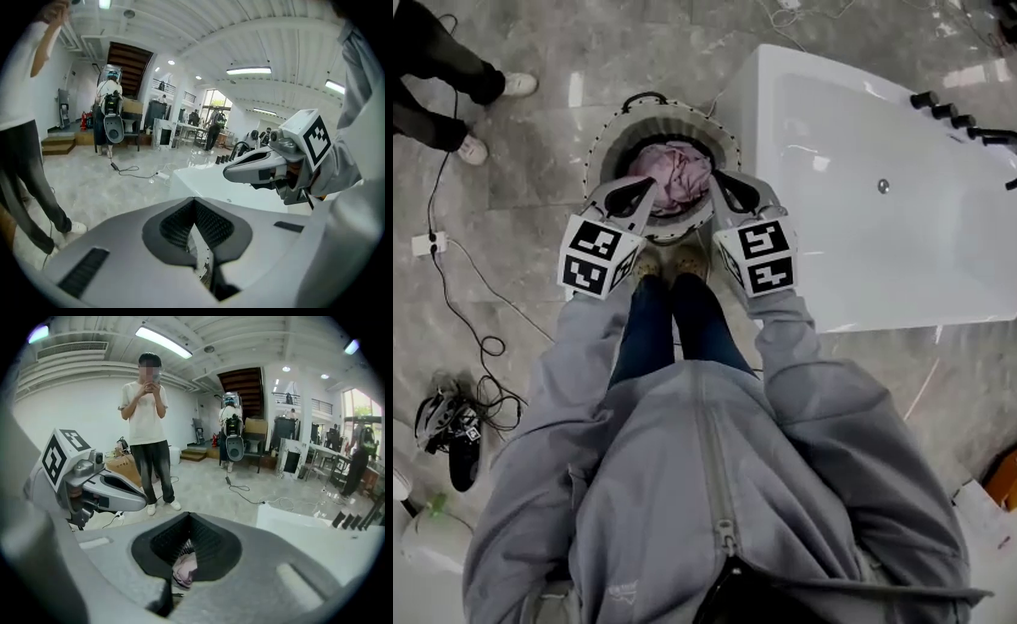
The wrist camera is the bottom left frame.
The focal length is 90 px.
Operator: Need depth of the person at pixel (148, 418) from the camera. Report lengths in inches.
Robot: 27.7in or so.
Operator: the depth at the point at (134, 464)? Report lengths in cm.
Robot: 142.3cm or so.
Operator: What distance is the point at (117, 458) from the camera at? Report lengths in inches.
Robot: Its depth is about 50.0in.
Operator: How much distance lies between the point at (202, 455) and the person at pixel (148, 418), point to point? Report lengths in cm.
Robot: About 229.3cm apart.
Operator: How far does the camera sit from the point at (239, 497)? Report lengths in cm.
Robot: About 117.3cm.
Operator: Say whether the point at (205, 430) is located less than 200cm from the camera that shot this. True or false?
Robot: False.
